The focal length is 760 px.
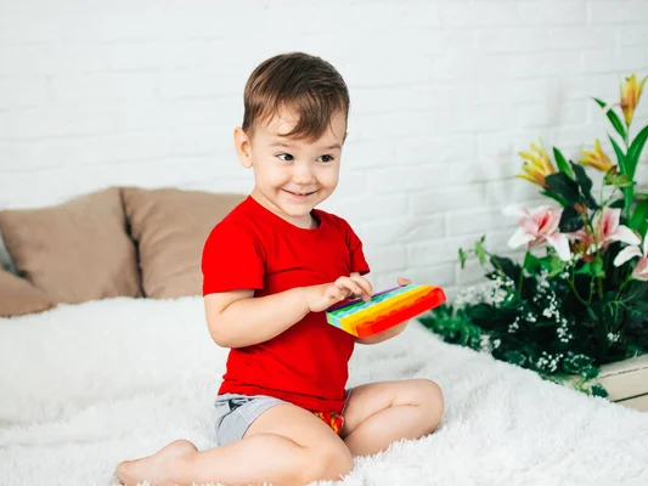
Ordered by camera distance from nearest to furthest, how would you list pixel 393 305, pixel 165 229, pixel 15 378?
pixel 393 305
pixel 15 378
pixel 165 229

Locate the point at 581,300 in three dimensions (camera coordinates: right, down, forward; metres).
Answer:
(0.69, 0.16, 2.06)

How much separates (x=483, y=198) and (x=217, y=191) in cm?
89

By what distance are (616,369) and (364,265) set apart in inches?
38.6

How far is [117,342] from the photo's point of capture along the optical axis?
1605mm

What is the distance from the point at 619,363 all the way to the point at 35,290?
1493mm

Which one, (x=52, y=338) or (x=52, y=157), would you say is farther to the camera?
(x=52, y=157)

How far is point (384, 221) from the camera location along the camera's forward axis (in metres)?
2.35

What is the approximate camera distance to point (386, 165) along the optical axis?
7.65 feet

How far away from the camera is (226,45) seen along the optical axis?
2.10m

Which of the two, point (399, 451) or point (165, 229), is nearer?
point (399, 451)

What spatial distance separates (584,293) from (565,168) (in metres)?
0.36

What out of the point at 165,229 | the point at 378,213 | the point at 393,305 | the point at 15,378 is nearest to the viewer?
the point at 393,305

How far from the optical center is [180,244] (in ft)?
6.14

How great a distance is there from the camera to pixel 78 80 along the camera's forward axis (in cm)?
196

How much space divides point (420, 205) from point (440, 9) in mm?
608

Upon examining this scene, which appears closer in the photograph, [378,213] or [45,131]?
[45,131]

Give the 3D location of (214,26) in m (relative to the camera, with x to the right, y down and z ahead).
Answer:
(-0.30, -0.60, 2.09)

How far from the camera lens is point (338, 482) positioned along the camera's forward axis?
1.07 metres

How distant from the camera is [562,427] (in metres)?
1.28

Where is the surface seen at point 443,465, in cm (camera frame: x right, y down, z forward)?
(18, 33, 113)

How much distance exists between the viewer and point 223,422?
124cm

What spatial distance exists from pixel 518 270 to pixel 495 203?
39 cm
